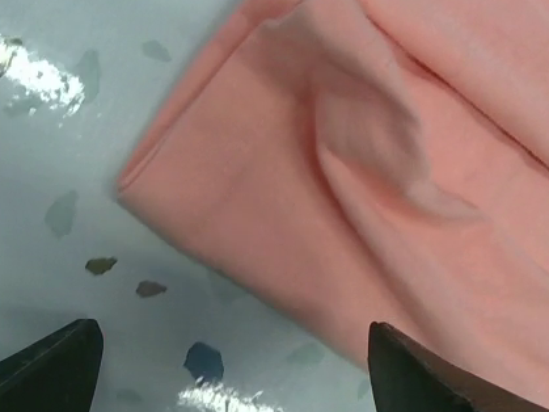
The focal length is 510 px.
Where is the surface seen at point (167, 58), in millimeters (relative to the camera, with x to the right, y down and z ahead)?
(-32, -43, 153)

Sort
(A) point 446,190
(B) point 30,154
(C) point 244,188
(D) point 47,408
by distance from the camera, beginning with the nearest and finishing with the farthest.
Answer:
(D) point 47,408 < (B) point 30,154 < (C) point 244,188 < (A) point 446,190

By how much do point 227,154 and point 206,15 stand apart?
0.041 m

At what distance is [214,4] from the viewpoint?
15.7cm

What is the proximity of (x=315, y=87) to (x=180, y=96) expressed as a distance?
42 mm

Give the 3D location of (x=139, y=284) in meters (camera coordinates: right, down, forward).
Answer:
(-0.041, 0.024, 0.152)

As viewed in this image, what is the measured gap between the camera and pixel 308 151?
168mm

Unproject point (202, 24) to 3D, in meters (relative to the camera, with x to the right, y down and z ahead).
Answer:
(-0.022, -0.054, 0.156)

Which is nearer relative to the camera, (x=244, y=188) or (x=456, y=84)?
(x=244, y=188)

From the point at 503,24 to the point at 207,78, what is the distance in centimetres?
11.3

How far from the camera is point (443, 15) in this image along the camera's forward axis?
0.184 meters

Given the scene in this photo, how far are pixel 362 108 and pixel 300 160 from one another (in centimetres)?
2.5

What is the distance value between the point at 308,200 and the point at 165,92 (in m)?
0.056

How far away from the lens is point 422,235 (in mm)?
182

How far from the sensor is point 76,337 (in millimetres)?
124

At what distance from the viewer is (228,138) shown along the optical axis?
6.29 inches

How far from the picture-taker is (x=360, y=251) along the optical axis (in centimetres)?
17.7

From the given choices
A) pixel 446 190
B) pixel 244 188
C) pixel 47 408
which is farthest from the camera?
pixel 446 190

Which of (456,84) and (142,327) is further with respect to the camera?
(456,84)

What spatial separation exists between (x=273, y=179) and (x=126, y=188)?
46mm

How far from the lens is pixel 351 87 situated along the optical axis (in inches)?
6.41

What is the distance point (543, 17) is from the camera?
0.655ft

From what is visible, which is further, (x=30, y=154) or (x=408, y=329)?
(x=408, y=329)
